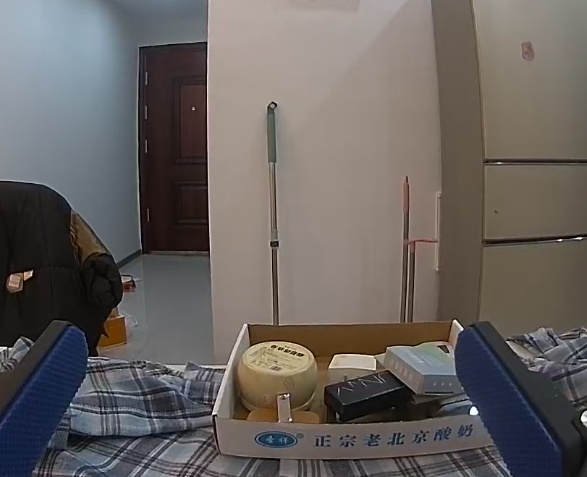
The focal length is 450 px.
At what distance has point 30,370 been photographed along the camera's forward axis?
8.0 centimetres

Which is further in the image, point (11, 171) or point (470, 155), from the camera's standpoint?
point (11, 171)

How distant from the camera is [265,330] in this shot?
486 millimetres

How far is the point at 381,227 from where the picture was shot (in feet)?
5.785

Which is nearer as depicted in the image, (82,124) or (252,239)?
(252,239)

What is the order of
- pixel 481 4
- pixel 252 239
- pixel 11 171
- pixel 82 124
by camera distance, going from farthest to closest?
pixel 82 124 > pixel 11 171 > pixel 252 239 > pixel 481 4

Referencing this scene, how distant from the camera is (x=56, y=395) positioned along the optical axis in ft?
0.282

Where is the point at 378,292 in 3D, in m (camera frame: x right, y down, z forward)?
(0.347, 0.222, 1.798)

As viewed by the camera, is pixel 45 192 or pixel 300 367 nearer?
pixel 300 367

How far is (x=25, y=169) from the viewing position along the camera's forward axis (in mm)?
2306

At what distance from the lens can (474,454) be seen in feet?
1.021

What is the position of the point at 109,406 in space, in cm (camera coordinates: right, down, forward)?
(-15.9, 15.2, 35.0)

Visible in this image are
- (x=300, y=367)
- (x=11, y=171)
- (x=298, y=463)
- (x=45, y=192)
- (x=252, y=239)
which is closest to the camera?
(x=298, y=463)

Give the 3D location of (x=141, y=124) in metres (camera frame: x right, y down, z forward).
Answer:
(-1.546, -1.147, 4.232)

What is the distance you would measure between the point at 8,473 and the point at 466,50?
1.538 m

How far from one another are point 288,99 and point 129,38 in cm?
305.6

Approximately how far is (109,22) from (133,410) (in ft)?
12.853

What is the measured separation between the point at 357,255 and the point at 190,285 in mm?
1914

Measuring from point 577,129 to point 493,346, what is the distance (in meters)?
1.484

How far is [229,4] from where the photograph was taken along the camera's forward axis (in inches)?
64.53

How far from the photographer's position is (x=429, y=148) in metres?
1.718

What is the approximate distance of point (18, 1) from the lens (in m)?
1.973

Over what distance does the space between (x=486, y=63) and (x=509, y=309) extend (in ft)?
2.577
